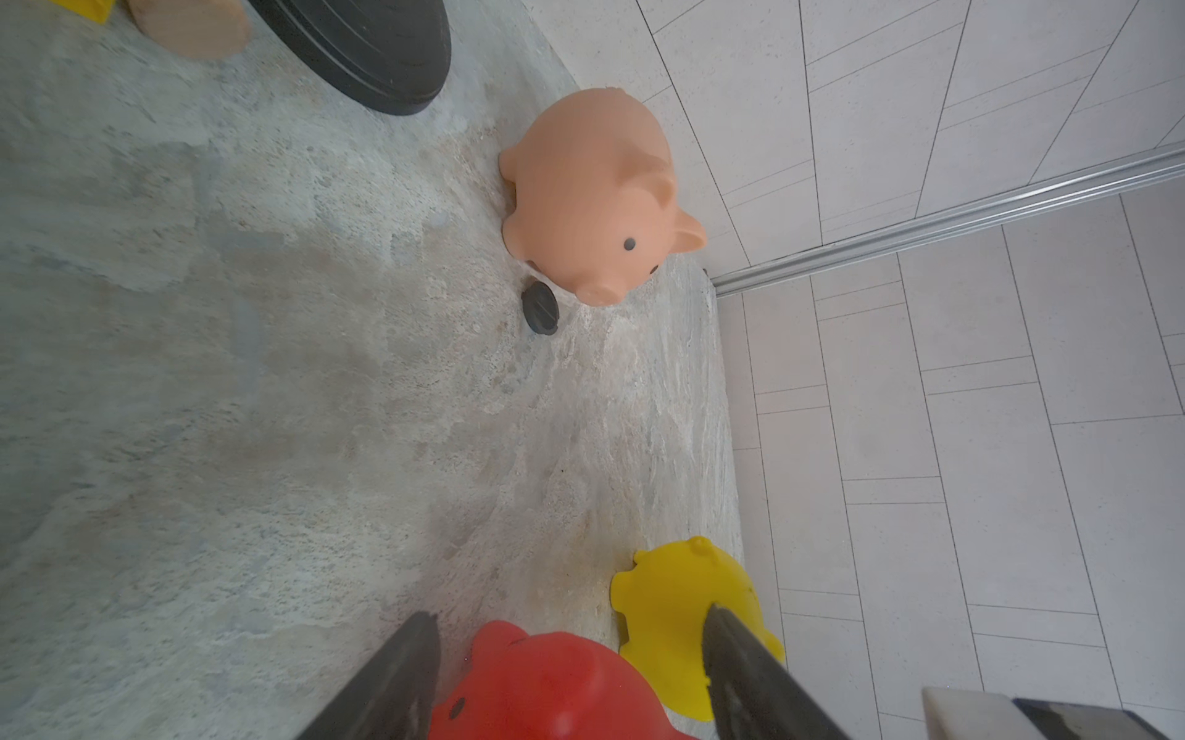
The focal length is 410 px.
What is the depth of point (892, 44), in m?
0.41
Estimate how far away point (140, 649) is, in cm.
10.8
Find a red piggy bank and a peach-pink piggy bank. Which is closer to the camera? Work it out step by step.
Red piggy bank: pixel (545, 687), depth ≈ 14.3 cm
Peach-pink piggy bank: pixel (598, 222), depth ≈ 22.6 cm
Compare the depths: 14.3 < 22.6
Closer to the camera: red piggy bank
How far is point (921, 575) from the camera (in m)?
0.64
